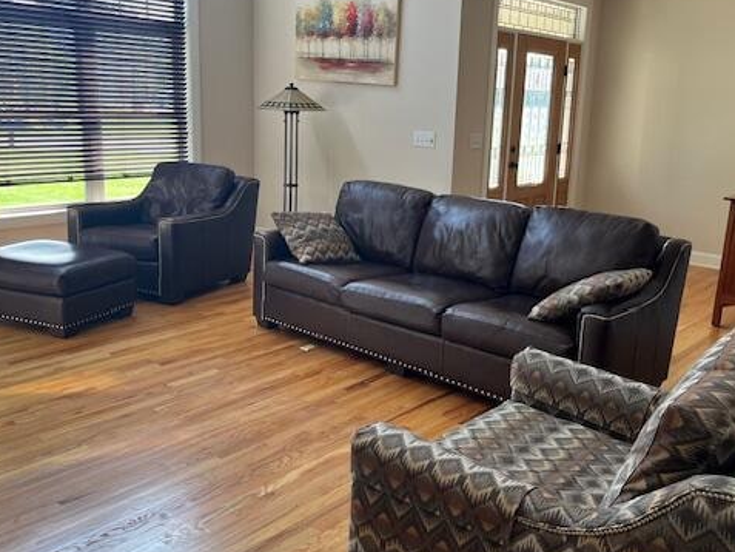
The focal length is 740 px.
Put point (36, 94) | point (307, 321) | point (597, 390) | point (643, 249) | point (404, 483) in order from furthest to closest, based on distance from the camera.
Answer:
point (36, 94) → point (307, 321) → point (643, 249) → point (597, 390) → point (404, 483)

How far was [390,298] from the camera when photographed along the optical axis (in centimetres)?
391

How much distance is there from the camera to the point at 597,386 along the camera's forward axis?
238 centimetres

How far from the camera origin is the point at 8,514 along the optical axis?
105 inches

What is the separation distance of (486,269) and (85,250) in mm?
2509

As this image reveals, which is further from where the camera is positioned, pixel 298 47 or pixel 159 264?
pixel 298 47

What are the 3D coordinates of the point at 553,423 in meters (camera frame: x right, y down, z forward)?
(0.60, 0.48, 2.39)

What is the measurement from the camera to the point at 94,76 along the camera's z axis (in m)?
6.04

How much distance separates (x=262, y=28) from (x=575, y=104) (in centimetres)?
313

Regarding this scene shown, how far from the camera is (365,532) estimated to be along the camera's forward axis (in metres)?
2.00

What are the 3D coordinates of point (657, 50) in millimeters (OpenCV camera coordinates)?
(2767, -2156, 6875)

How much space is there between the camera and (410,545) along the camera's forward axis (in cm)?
191

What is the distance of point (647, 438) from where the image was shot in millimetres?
1673

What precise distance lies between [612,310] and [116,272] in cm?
302

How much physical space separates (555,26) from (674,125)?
58.1 inches

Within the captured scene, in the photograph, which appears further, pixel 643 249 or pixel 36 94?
pixel 36 94

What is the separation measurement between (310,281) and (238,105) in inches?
129

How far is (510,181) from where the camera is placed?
670 cm

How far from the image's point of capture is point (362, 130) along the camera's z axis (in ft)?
20.5

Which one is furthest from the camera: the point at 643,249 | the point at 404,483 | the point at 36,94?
the point at 36,94

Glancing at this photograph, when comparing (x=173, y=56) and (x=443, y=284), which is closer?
(x=443, y=284)

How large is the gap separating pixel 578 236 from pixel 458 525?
2282 millimetres

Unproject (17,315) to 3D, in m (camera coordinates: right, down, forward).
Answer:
(-2.04, 0.23, 4.46)
